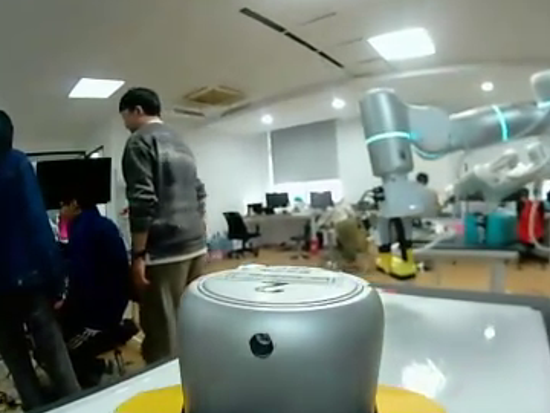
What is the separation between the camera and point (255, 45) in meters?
3.073

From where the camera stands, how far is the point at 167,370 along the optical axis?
459 mm

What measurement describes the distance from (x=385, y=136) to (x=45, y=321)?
136.1 cm

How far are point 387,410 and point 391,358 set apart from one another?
1.484 ft

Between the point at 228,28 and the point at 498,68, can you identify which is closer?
the point at 228,28

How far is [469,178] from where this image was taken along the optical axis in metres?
1.509

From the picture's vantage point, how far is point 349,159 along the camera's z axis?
5.413 metres

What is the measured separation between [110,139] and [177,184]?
4.132m

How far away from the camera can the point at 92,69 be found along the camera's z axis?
2942 millimetres

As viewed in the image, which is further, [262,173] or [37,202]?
[262,173]

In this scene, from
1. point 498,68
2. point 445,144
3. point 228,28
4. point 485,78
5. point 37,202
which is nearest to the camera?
point 445,144

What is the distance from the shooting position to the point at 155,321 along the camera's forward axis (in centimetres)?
134.8

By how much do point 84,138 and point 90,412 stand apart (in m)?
6.006

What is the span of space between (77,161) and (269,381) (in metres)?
2.479

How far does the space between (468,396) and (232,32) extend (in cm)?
319.0

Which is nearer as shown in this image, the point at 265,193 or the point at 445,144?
the point at 445,144

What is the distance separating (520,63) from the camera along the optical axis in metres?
2.759

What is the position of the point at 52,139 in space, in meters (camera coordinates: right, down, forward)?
(-4.120, -1.379, 4.928)

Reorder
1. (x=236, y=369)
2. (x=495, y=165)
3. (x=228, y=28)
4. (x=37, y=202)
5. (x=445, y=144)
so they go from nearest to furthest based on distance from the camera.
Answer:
1. (x=236, y=369)
2. (x=445, y=144)
3. (x=37, y=202)
4. (x=495, y=165)
5. (x=228, y=28)

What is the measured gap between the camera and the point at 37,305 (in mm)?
992

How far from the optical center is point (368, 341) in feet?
0.220

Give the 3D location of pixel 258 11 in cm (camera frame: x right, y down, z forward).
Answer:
(-14.9, -168.8, 242.3)

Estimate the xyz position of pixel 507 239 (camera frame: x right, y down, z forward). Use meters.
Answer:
(1.217, 0.132, 1.372)
